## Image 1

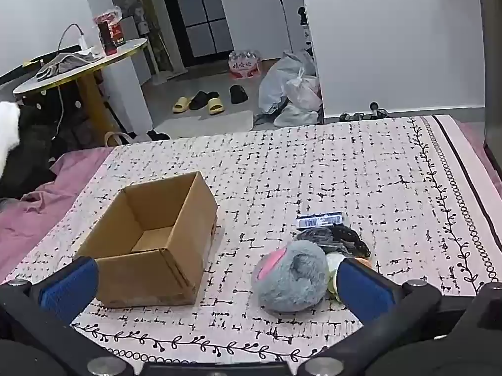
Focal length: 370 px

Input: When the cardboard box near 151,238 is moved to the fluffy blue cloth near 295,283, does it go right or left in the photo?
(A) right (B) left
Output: (A)
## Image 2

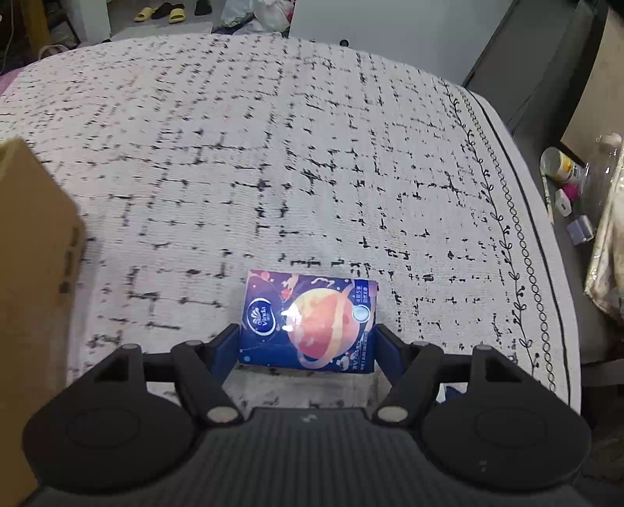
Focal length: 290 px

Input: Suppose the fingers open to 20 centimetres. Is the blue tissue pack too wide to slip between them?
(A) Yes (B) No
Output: (B)
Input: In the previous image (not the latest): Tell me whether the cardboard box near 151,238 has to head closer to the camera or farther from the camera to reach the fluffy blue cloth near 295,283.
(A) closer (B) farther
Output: (A)
